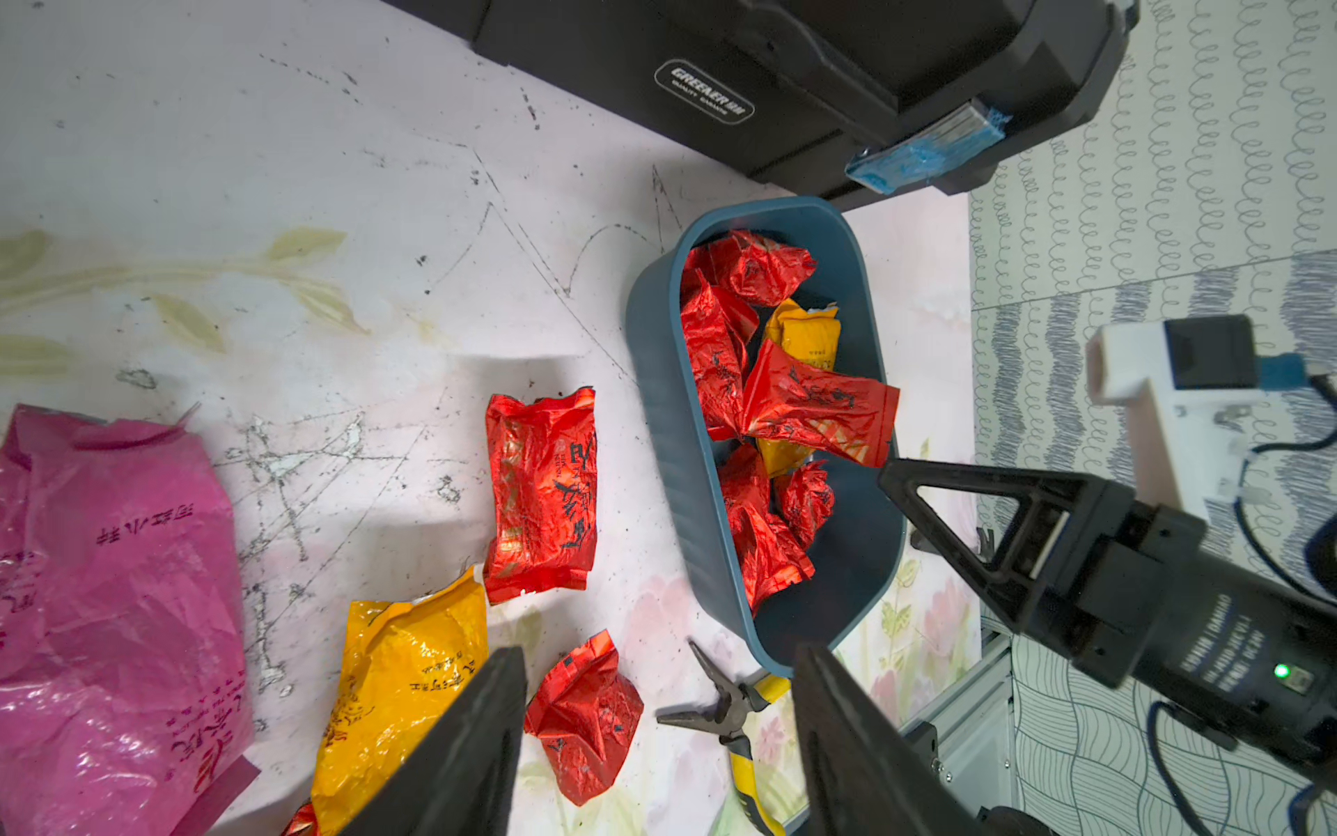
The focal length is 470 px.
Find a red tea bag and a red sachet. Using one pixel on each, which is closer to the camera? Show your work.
Red tea bag: at (815, 407), depth: about 27.0 cm
Red sachet: at (587, 706), depth: about 21.8 cm
Depths: 21.8 < 27.0
Answer: red sachet
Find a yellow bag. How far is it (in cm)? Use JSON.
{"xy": [415, 648], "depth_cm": 17.7}
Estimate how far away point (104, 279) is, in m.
0.160
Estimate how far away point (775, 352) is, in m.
0.274
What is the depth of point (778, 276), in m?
0.280
